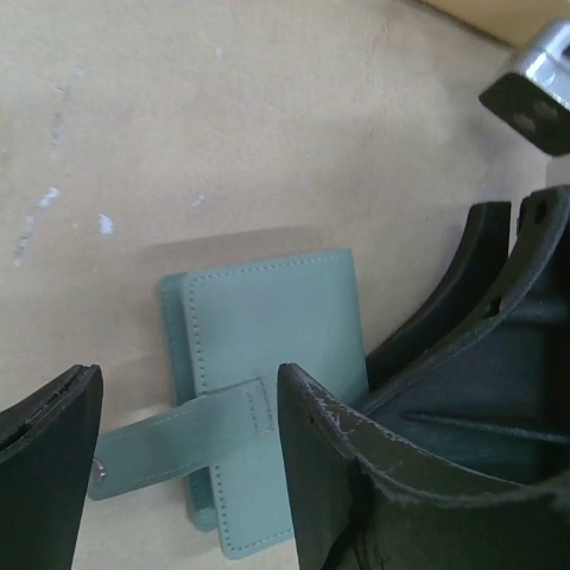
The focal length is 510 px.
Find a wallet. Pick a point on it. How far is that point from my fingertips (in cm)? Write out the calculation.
Where the fingertips would meet: at (187, 376), depth: about 14.8 cm
Wallet: at (260, 315), depth: about 18.3 cm
Forward = object depth - fingertip depth = 18.3 - 14.8 = 3.5 cm
Right of the fingertips: about 2.4 cm
Down from the fingertips: about -1.6 cm
Distance = sqrt(forward^2 + right^2 + down^2) = sqrt(3.5^2 + 2.4^2 + (-1.6)^2) = 4.5 cm
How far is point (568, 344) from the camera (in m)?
0.152
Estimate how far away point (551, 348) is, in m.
0.156
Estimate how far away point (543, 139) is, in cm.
18.9
